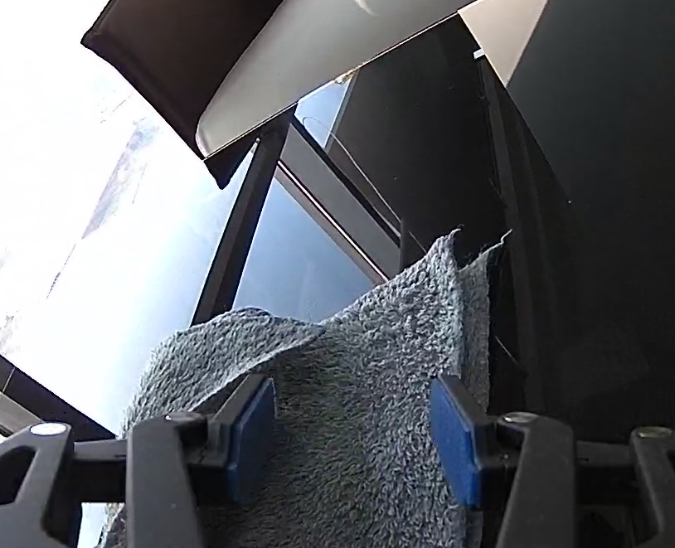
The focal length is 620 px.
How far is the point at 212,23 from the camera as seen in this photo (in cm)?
97.8

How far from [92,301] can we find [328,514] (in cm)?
144.0

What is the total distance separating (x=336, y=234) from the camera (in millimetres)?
2690

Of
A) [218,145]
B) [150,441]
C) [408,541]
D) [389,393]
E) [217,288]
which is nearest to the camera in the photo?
[150,441]

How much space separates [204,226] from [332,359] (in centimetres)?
178.7

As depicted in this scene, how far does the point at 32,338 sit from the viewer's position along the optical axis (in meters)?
1.291

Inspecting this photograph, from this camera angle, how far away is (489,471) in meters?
0.096

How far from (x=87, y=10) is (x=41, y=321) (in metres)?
1.137

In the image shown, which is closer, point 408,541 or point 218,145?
point 408,541

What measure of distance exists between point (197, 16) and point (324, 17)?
0.917 ft

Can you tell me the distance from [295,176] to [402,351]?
232.5cm

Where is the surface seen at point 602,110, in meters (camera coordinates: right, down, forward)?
(0.714, -0.438, 1.515)

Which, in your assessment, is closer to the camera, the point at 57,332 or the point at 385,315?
the point at 385,315

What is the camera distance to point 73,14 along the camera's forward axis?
70.36 inches

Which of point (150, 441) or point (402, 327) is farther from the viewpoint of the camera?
point (402, 327)

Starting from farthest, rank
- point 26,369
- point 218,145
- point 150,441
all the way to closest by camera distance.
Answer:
point 26,369 > point 218,145 > point 150,441

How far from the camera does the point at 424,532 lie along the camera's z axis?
0.168 metres

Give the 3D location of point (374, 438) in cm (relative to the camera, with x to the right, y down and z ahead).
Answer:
(1.2, 5.6, 20.2)

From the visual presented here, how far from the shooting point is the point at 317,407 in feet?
0.727

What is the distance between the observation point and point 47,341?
1326 mm

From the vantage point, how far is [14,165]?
4.698 feet

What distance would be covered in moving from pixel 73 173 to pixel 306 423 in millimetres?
1595

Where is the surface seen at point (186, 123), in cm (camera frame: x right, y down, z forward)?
(-21.7, -21.4, 84.6)
